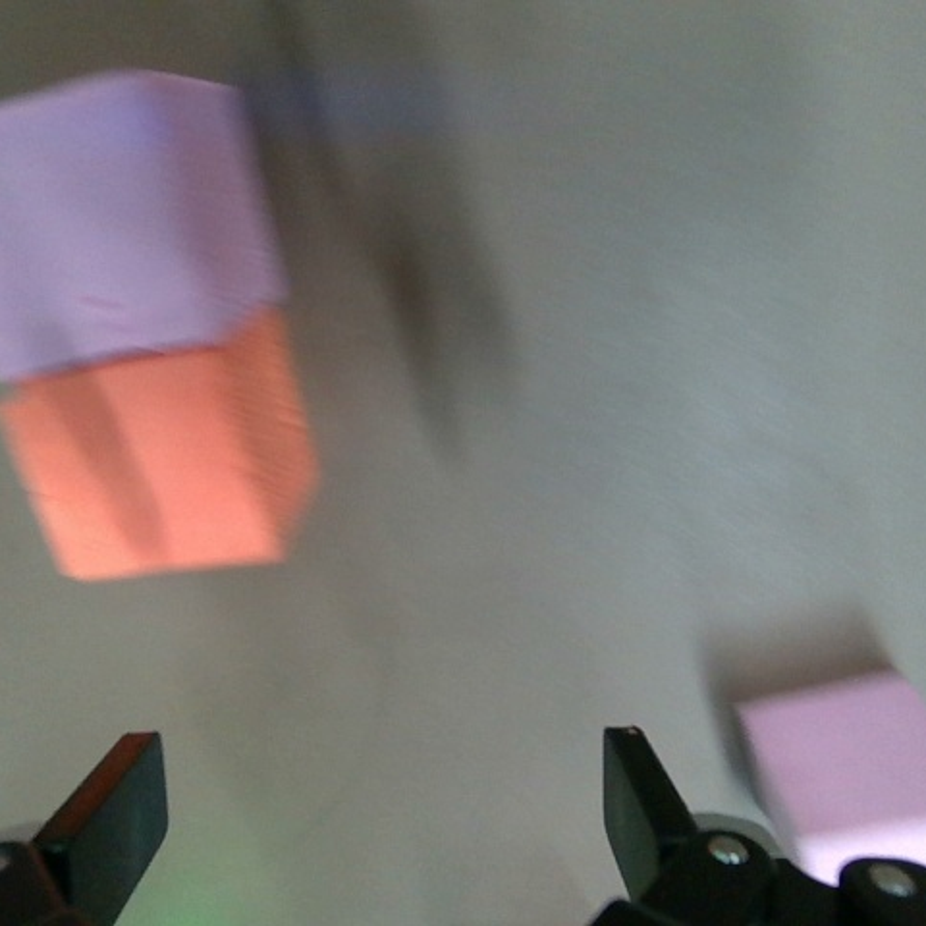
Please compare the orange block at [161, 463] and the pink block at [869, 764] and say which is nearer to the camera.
orange block
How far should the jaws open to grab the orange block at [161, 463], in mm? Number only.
58
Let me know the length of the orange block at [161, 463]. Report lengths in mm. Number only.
85
